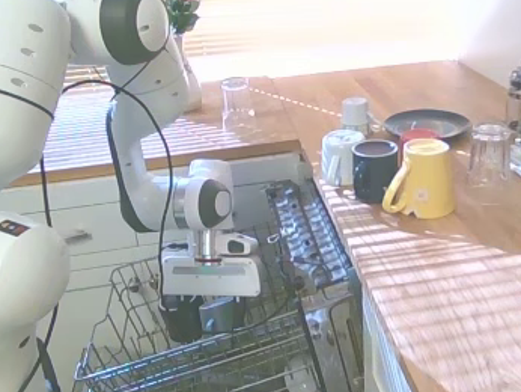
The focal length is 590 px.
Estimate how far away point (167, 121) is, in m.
0.887
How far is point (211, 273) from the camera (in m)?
1.106
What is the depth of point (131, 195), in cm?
100.0
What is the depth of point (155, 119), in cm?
87.7
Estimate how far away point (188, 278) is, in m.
1.112
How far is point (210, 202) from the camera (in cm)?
100.2
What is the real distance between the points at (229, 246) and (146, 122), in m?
0.309
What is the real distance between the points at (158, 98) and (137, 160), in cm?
17.6
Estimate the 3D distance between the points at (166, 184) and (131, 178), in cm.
5.8
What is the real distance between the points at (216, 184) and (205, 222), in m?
0.067
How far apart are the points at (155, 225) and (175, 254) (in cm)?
11.9
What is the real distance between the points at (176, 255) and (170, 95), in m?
0.379
